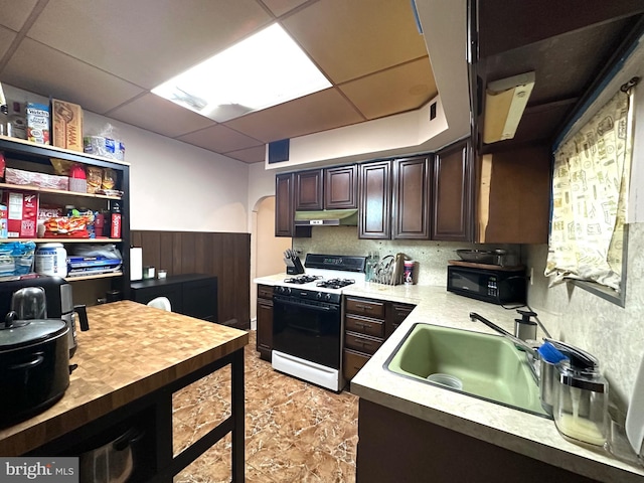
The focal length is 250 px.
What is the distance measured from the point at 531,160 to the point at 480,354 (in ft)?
3.68

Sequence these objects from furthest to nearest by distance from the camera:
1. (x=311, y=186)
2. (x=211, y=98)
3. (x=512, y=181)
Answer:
(x=311, y=186), (x=211, y=98), (x=512, y=181)

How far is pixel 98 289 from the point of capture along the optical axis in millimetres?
2330

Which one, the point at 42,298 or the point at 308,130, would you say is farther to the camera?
the point at 308,130

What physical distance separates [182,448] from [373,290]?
1.87 meters

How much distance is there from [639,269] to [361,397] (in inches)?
34.0

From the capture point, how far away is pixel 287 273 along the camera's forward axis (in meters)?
3.32

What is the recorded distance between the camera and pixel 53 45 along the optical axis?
150 centimetres

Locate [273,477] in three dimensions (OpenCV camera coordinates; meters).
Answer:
(-0.29, 1.43, 1.51)

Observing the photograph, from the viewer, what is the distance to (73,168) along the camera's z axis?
199 cm

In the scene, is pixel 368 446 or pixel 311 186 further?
pixel 311 186

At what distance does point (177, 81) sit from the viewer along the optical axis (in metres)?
1.88

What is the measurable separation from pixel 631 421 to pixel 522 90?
914 mm

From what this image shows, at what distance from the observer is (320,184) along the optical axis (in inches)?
117

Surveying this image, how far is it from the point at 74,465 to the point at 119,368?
28 cm

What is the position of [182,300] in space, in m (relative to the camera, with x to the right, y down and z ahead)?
(-1.52, 0.64, 2.74)

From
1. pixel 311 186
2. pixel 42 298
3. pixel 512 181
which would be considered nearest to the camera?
pixel 42 298

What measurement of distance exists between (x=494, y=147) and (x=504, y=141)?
0.24 ft

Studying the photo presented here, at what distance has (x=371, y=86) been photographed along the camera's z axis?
1861mm

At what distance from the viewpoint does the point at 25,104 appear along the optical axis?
75.8 inches

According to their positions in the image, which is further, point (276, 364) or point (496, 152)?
point (276, 364)

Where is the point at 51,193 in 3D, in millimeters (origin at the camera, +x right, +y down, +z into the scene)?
(-2193, -388, 2031)

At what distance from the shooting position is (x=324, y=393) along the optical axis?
235cm
